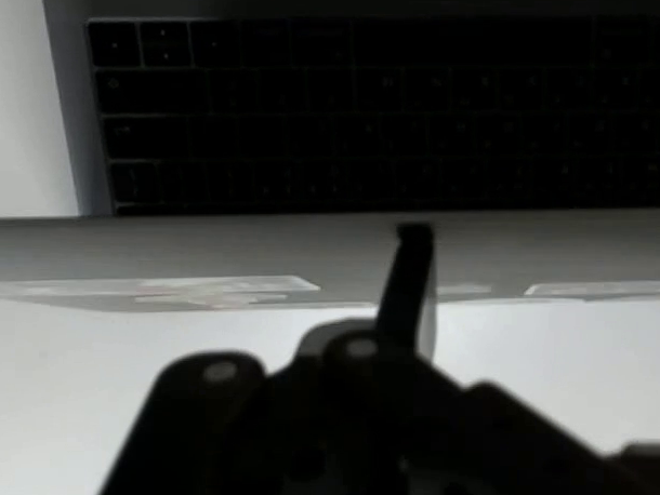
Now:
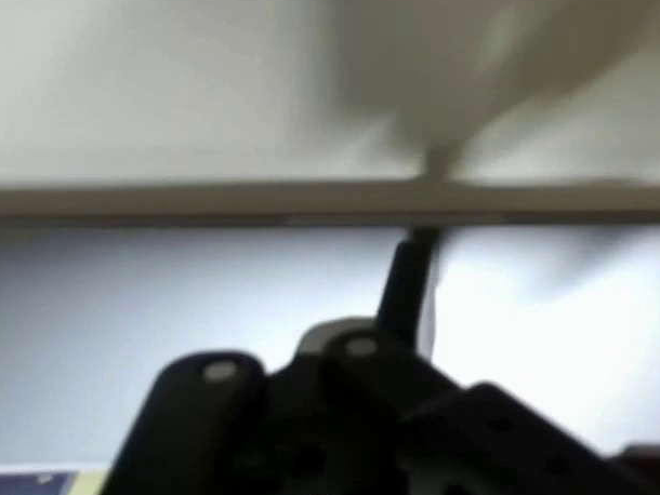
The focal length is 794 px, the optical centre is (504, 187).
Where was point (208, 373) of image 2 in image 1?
on the gripper
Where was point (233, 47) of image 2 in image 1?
out of view
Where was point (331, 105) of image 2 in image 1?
out of view
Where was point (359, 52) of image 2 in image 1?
out of view
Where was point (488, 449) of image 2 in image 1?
on the gripper
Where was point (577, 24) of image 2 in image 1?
out of view
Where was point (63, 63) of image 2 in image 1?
out of view
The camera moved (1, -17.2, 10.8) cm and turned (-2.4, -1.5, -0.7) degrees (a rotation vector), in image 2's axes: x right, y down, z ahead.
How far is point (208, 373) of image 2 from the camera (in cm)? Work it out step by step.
Match in image 1: it moves with the camera, so can't triangulate
Estimated depth ~ 10.5 cm
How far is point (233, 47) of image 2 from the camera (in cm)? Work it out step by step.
Match in image 1: out of view, so can't triangulate
Estimated depth ~ 16.1 cm
